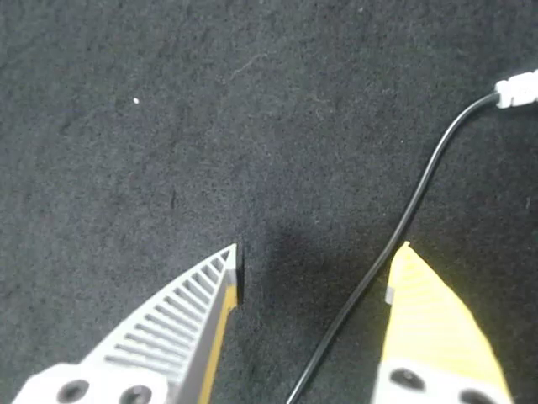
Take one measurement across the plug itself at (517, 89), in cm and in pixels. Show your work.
True size ≈ 1.0 cm
Endpoints: (514, 76), (521, 105)
Apparent size = √((521 − 514)² + (105 − 76)²) = 30 px
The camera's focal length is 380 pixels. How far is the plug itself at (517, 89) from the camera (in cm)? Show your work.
Distance from the camera = focal length × true size ÷ apparent size = 380 × 1.0 ÷ 30 = 12.7 cm
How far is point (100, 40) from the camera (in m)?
0.149
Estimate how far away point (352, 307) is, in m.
0.139
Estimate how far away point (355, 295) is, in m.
0.139
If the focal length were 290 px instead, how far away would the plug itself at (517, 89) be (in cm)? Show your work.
Distance from the camera = focal length × true size ÷ apparent size = 290 × 1.0 ÷ 30 = 9.7 cm
